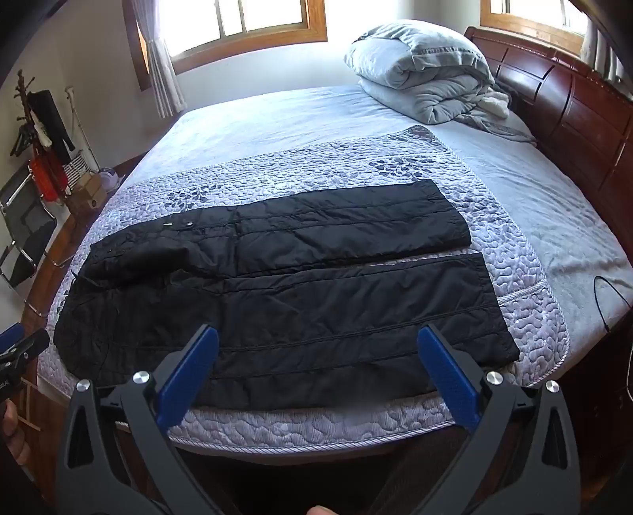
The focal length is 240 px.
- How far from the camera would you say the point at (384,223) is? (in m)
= 0.448
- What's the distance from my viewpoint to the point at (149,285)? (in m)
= 0.386
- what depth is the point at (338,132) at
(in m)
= 0.803
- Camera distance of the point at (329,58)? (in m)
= 1.507
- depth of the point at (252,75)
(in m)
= 1.541
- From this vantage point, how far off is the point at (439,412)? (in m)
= 0.252
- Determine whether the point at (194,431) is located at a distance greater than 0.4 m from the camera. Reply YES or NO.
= NO
